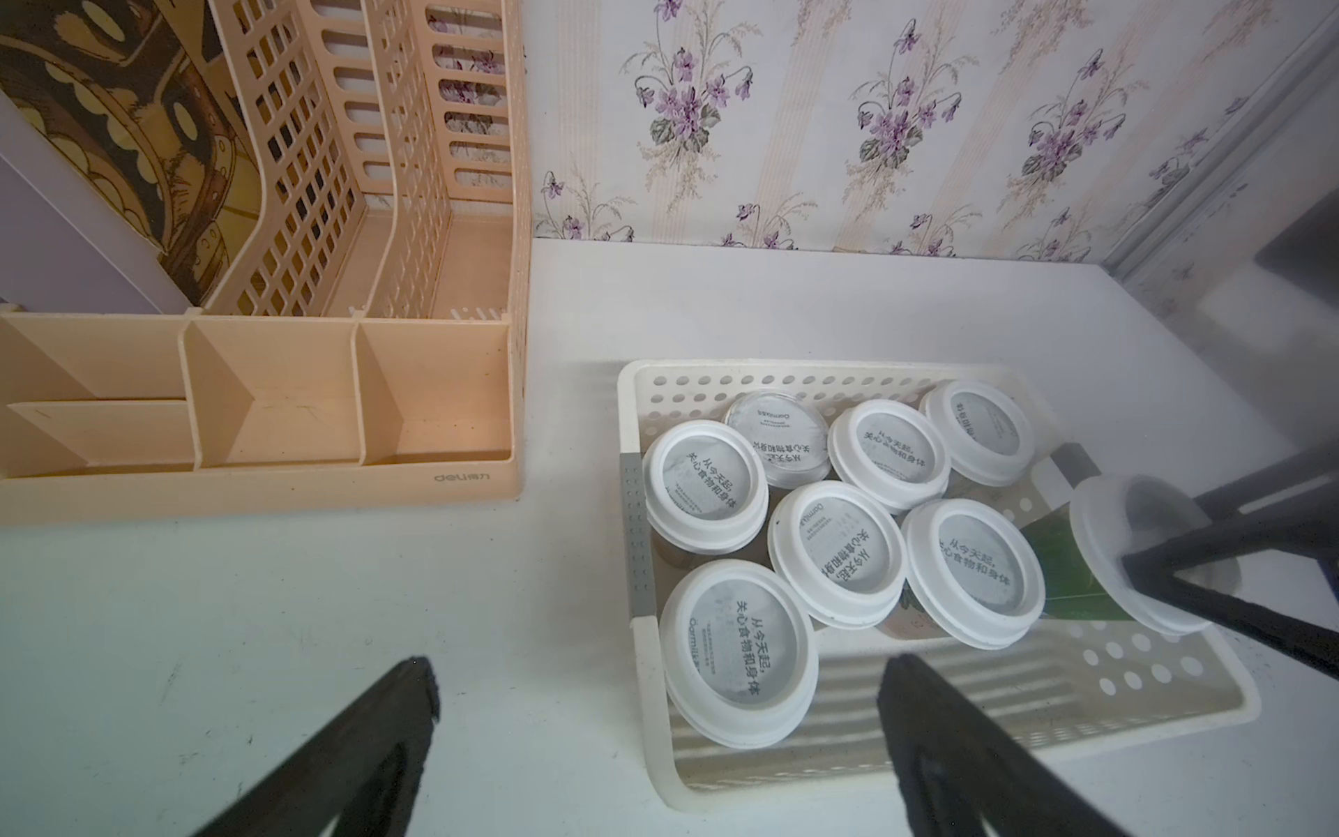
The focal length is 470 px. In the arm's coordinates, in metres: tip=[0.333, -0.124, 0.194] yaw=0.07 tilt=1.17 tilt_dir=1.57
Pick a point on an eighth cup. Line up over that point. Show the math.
Eighth cup: at (1110, 521)
Going straight down, the gripper lands at: (605, 769)
Error right in the picture ≈ 0.228 m
Error up in the picture ≈ 0.082 m
Picture right, in the arm's axes = (cos(yaw), sin(yaw)) = (cos(0.07), sin(0.07)) = (0.998, 0.070)
Picture up, in the arm's axes = (-sin(yaw), cos(yaw)) = (-0.070, 0.998)
Move = error right · picture right + error up · picture up = 0.228 · (0.998, 0.070) + 0.082 · (-0.070, 0.998) = (0.222, 0.098) m
Target = tip + move = (0.333, -0.124) + (0.222, 0.098) = (0.555, -0.026) m
Length of the move = √(0.222² + 0.098²) = 0.243 m
Lined up before moving (within 0.02 m)? 0.243 ≥ 0.02, so no
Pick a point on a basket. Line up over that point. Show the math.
Basket: at (723, 371)
Going straight down, the gripper lands at: (605, 769)
Error right in the picture ≈ 0.057 m
Error up in the picture ≈ 0.190 m
Picture right, in the arm's axes = (cos(yaw), sin(yaw)) = (cos(0.07), sin(0.07)) = (0.998, 0.070)
Picture up, in the arm's axes = (-sin(yaw), cos(yaw)) = (-0.070, 0.998)
Move = error right · picture right + error up · picture up = 0.057 · (0.998, 0.070) + 0.190 · (-0.070, 0.998) = (0.044, 0.194) m
Target = tip + move = (0.333, -0.124) + (0.044, 0.194) = (0.377, 0.070) m
Length of the move = √(0.044² + 0.194²) = 0.199 m
Lined up before moving (within 0.02 m)? 0.199 ≥ 0.02, so no
